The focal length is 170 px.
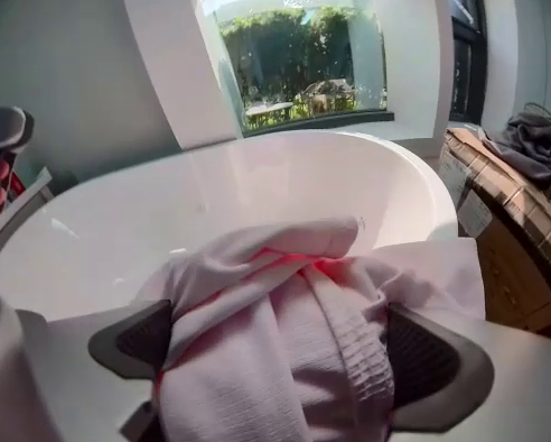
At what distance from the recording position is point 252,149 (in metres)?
0.486

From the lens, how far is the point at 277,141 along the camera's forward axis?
1.530 feet

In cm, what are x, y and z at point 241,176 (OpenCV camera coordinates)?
(-10.8, -14.0, 51.8)

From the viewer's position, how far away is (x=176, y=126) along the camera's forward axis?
48.1 cm

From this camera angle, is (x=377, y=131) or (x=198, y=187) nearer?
(x=198, y=187)

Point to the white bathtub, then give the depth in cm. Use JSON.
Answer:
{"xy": [253, 182], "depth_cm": 51.9}

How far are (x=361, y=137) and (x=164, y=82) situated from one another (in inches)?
23.60

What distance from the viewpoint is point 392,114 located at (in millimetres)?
725

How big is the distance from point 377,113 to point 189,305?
1.084 m

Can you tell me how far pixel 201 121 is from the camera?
487 mm

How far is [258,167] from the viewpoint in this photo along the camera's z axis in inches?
19.78

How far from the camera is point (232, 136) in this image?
534 millimetres

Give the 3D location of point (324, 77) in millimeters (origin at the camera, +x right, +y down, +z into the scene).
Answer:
(245, -722, 688)

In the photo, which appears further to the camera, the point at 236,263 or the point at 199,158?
the point at 199,158

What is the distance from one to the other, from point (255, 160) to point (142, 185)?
39.9 centimetres

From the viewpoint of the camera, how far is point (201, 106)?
455 mm

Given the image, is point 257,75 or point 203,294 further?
point 257,75

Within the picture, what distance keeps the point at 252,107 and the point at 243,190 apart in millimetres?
531
